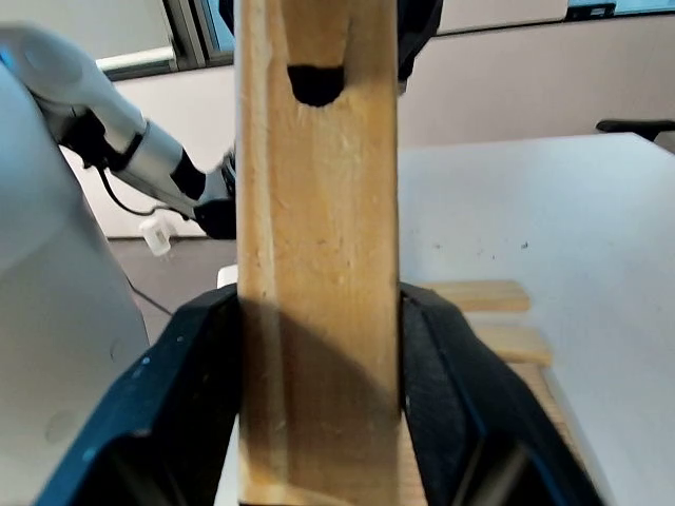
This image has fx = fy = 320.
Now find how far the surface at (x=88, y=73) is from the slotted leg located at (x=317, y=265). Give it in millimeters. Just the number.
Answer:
300
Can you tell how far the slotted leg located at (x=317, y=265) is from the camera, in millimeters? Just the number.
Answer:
80
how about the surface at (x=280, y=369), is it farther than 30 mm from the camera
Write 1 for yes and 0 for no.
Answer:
1
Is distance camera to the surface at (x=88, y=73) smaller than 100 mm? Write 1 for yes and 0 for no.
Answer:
0
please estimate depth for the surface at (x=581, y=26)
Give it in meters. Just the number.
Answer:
1.034
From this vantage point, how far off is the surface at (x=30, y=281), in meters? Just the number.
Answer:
0.196
